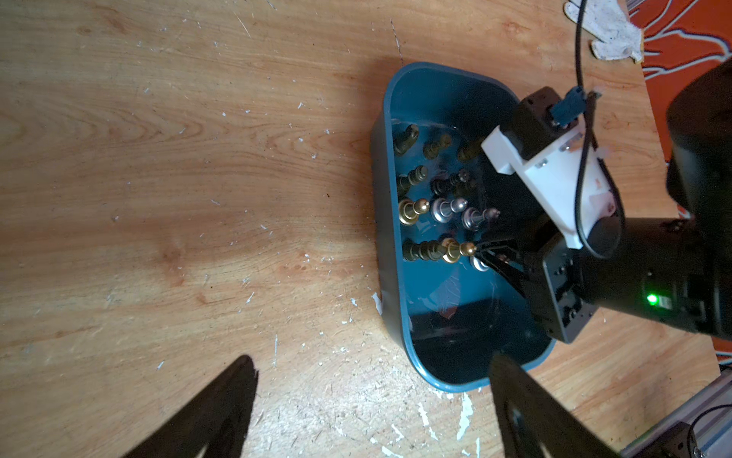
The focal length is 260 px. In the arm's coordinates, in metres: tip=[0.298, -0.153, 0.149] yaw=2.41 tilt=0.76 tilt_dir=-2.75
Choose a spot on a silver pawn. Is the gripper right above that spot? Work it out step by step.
Silver pawn: pixel (474, 216)
Where the gripper would land: (310, 317)
Gap right in the image ≈ 0.168 m
Gap up in the image ≈ 0.090 m
Image right, in the arm's axes = (cos(yaw), sin(yaw)) = (cos(2.41), sin(2.41)) = (-0.744, 0.668)
Image up, in the arm's axes = (-sin(yaw), cos(yaw)) = (-0.668, -0.744)
Move = gap right × image right + gap up × image up = 0.168 × (-0.744, 0.668) + 0.090 × (-0.668, -0.744) = (-0.185, 0.045) m
Goal = tip + move = (0.298, -0.153) + (-0.185, 0.045) = (0.113, -0.108) m
Distance to move = √((-0.185)² + 0.045²) = 0.190 m
Lined up (within 0.02 m)? 0.190 ≥ 0.02, so no
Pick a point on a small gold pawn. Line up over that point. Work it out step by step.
Small gold pawn: pixel (431, 150)
Where the gripper would land: (310, 317)
Gap right in the image ≈ 0.117 m
Gap up in the image ≈ 0.154 m
Image right, in the arm's axes = (cos(yaw), sin(yaw)) = (cos(2.41), sin(2.41)) = (-0.744, 0.668)
Image up, in the arm's axes = (-sin(yaw), cos(yaw)) = (-0.668, -0.744)
Move = gap right × image right + gap up × image up = 0.117 × (-0.744, 0.668) + 0.154 × (-0.668, -0.744) = (-0.190, -0.036) m
Goal = tip + move = (0.298, -0.153) + (-0.190, -0.036) = (0.108, -0.189) m
Distance to move = √((-0.190)² + (-0.036)²) = 0.193 m
Lined up before moving (within 0.02 m)? 0.193 ≥ 0.02, so no
